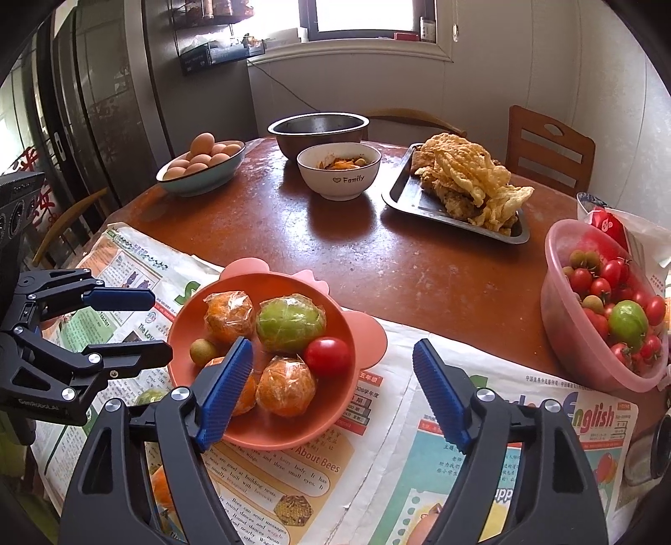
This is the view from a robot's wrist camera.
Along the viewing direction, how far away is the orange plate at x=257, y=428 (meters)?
0.144 m

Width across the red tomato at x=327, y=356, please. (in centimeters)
3.2 cm

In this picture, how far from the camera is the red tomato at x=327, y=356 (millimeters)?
159 mm

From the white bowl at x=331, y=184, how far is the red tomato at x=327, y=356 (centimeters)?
21.9 cm

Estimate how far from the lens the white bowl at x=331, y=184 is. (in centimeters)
30.3 cm

